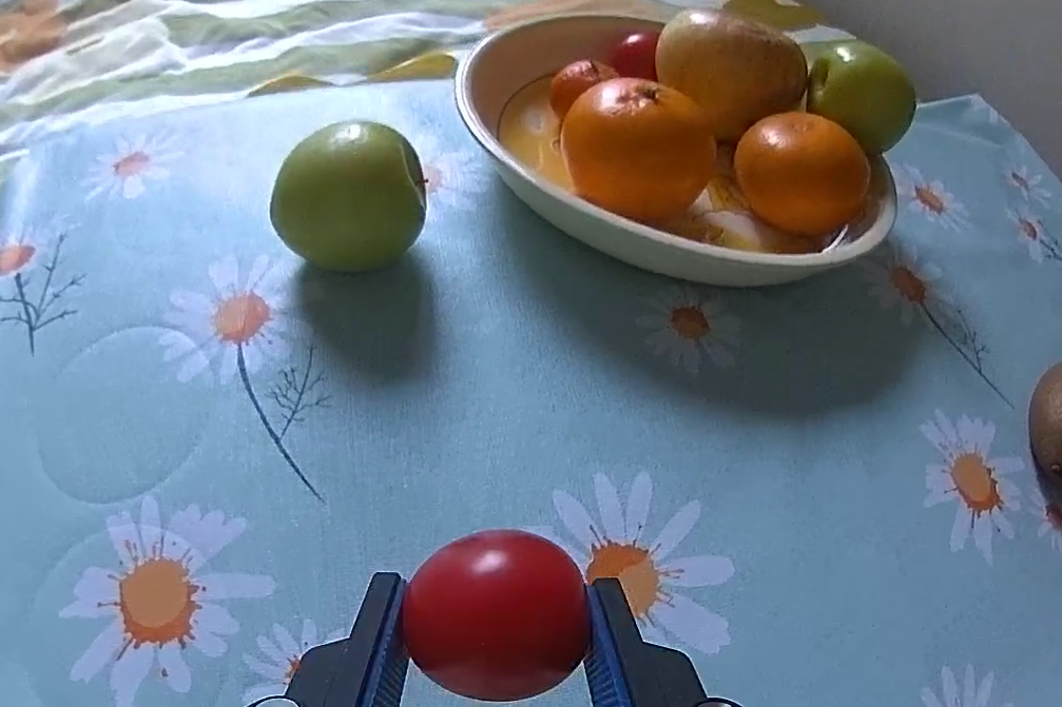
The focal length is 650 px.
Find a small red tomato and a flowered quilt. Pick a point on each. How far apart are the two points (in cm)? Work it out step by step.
Small red tomato: pixel (499, 609), depth ≈ 10.2 cm
Flowered quilt: pixel (375, 0), depth ≈ 72.5 cm
Gap across the image ≈ 62.4 cm
Depth gap = 72.5 − 10.2 = 62.3 cm
Straight-line distance = √(gap across the image² + depth gap²) = √(62.4² + 62.3²) = 88.2 cm
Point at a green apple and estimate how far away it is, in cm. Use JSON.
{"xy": [346, 204], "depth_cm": 19.5}
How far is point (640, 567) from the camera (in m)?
0.181
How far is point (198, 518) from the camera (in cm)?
17.8
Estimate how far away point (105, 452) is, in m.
0.185
